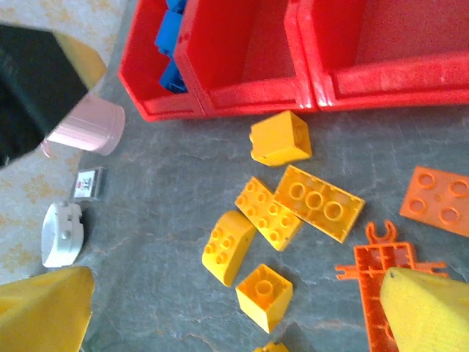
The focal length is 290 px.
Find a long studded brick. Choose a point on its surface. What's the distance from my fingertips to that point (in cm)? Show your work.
Where the fingertips would meet: at (238, 281), depth ≈ 9.3 cm
Long studded brick: at (319, 202), depth ≈ 21.1 cm
Forward = object depth − fingertip depth = 21.1 − 9.3 = 11.8 cm
Right of the fingertips ≈ 6.0 cm
Down from the fingertips ≈ -1.4 cm
Distance = √(forward² + right² + down²) = √(11.8² + 6.0² + (-1.4)²) = 13.3 cm
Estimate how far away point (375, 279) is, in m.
0.175
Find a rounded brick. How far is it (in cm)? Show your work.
Pixel: (228, 246)
Edges: (214, 274), (242, 214)
Span in the image = √((242 − 214)² + (274 − 214)²) = 66 px
True span ≈ 6.0 cm
Distance = focal length × true span ÷ span in the image = 290 × 6.0 ÷ 66 = 26.4 cm
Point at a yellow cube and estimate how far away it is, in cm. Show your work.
Pixel: (280, 138)
Edges: (252, 145), (308, 132)
Span in the image = √((308 − 252)² + (145 − 132)²) = 57 px
True span ≈ 4.9 cm
Distance = focal length × true span ÷ span in the image = 290 × 4.9 ÷ 57 = 24.9 cm
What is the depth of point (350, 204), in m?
0.192
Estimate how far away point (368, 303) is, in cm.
17.1
